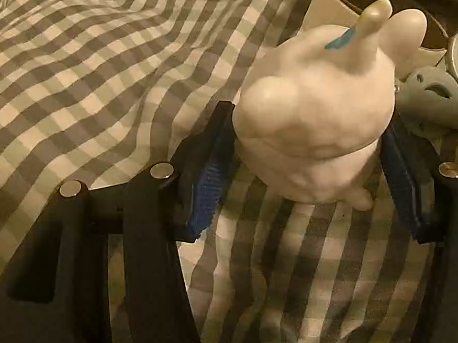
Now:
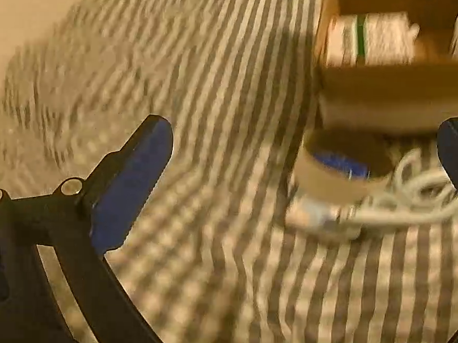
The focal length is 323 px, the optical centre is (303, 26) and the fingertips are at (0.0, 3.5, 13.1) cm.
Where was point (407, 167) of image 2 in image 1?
out of view
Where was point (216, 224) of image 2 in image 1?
[171, 87]
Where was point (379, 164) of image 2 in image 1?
[432, 25]
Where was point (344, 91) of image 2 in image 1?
out of view
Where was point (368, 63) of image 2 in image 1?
out of view
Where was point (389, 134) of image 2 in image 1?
out of view
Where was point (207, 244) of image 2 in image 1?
[149, 114]
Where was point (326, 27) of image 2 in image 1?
out of view
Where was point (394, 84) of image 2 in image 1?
out of view
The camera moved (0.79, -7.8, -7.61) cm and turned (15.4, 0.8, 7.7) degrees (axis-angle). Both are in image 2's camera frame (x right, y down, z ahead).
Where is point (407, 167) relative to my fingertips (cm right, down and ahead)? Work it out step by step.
Match in image 1: out of view, so can't triangulate
Estimated depth ≈ 25.0 cm
Right of the camera ≈ 9.0 cm
Down from the camera ≈ 12.2 cm
From the fingertips = (right, down, depth) - fingertips = (9.0, 12.2, 25.0) - (0.0, 3.5, 13.1) = (9.0, 8.7, 11.9) cm
Between the fingers? no
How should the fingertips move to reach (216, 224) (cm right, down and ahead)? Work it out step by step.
Match in image 1: (171, 87)
Lens distortion: too large to triangulate
Estimated depth ≈ 21.1 cm
Right of the camera ≈ -6.8 cm
Down from the camera ≈ 15.4 cm
From the fingertips = (right, down, depth) - fingertips = (-6.8, 15.4, 21.1) - (0.0, 3.5, 13.1) = (-6.8, 11.9, 8.0) cm
Between the fingers? no
